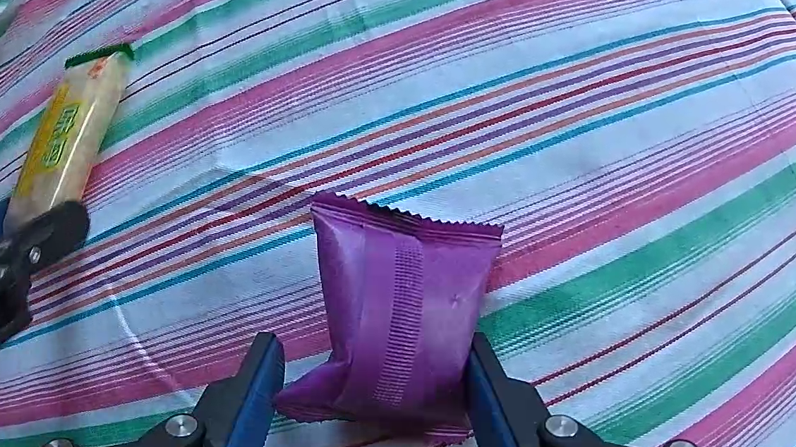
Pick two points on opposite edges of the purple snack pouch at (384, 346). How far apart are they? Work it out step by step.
Real size ≈ 5.8 cm
Opposite edges: (372, 422), (407, 212)
Apparent size = √((407 − 372)² + (422 − 212)²) = 213 px
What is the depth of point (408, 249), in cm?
11.2
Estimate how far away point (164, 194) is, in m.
0.162
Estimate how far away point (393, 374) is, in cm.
10.4
